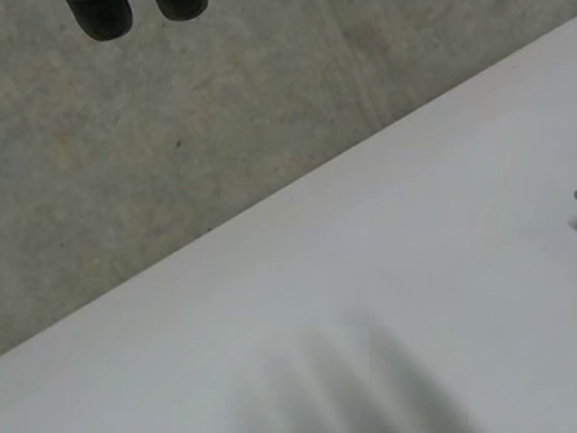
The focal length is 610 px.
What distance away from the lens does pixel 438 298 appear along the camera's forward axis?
36.0 centimetres

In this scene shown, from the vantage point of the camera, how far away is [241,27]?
658mm

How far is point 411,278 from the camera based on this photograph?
1.305ft

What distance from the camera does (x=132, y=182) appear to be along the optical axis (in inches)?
26.39

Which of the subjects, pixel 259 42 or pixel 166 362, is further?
pixel 259 42

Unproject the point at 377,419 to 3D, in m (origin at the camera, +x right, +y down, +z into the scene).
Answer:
(0.044, 0.100, 0.298)

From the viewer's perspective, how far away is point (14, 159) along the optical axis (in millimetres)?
639

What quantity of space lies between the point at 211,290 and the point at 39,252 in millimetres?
225

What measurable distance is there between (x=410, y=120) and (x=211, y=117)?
22.4cm

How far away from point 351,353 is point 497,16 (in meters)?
0.54

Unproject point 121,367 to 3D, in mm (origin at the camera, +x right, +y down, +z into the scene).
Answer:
(-129, 119, 503)

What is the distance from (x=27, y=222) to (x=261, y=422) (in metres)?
0.41

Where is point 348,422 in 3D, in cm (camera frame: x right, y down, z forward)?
(3.1, 10.4, 30.8)

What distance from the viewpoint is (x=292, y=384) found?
1.185ft

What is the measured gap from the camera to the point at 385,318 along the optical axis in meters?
0.37

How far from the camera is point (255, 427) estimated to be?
0.34m

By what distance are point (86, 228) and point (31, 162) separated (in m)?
0.09

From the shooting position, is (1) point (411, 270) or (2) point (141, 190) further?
(2) point (141, 190)

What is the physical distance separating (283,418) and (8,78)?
0.46 metres

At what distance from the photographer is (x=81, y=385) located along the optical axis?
0.51 meters
